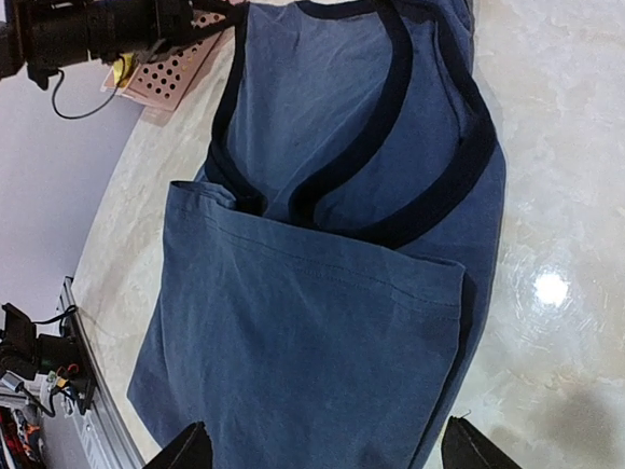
Distance from the fingertips to the navy cloth at x=291, y=382: 0.12 meters.
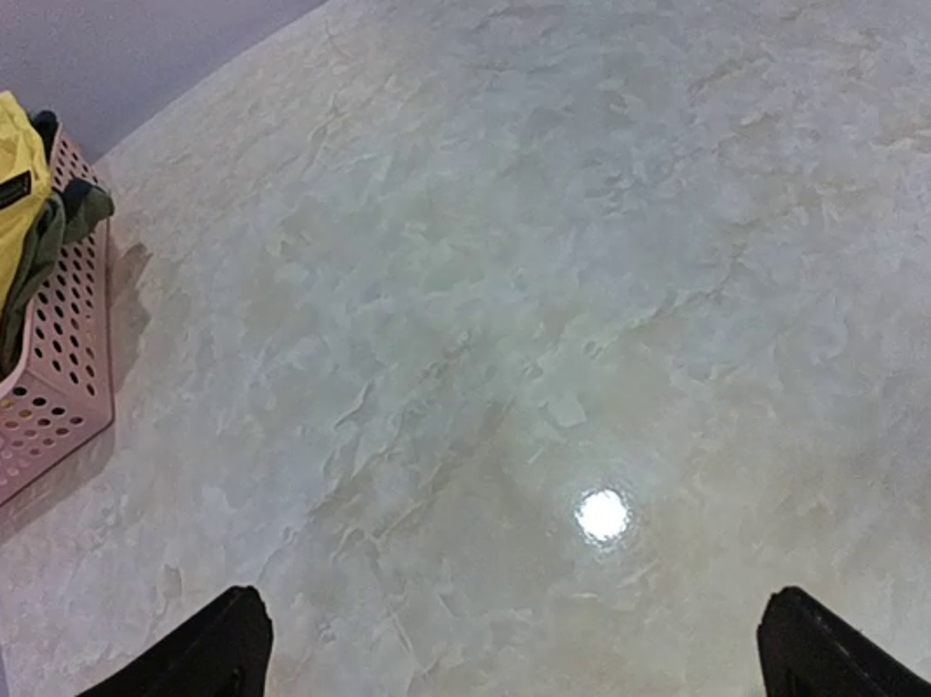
Distance from the fingertips to the pink basket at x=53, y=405: 0.32 meters.
